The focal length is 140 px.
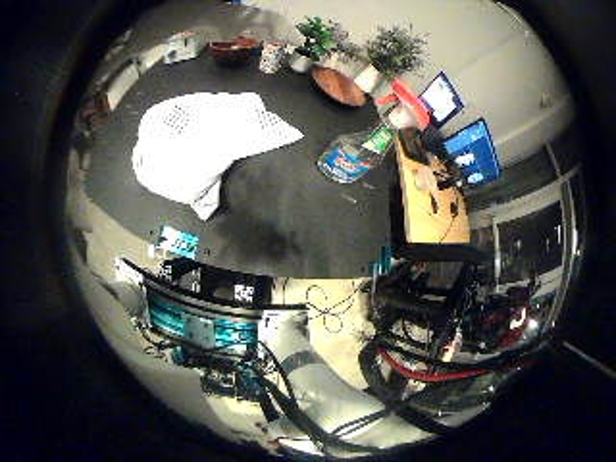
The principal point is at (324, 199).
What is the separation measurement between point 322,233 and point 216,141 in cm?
32.0

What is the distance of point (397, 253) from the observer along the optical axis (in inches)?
36.00

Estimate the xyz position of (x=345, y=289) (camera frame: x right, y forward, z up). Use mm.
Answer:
(166, 1152, -853)

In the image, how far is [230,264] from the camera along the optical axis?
0.756 ft

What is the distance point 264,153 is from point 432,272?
240.6cm

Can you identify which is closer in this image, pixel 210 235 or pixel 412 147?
pixel 210 235

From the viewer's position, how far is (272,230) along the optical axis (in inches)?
11.45

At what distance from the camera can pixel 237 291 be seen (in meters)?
0.303

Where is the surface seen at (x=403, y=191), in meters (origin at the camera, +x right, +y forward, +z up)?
(0.341, 0.601, 0.016)

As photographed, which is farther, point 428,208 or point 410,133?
point 410,133

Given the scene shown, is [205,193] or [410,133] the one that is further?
[410,133]

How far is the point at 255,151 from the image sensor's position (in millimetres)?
306

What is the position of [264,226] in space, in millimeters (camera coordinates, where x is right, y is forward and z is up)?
(-131, 286, -65)

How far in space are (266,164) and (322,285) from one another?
1119mm

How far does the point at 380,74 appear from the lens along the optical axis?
0.513m

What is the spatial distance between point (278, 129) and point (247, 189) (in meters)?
0.165

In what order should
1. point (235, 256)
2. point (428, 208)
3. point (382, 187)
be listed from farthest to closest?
point (428, 208), point (382, 187), point (235, 256)

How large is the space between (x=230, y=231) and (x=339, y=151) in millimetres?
283

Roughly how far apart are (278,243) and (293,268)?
0.210ft

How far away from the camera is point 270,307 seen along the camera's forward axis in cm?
30.9

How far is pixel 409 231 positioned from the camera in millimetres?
532

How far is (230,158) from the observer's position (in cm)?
26.4

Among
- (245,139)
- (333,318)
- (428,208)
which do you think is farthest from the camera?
(333,318)
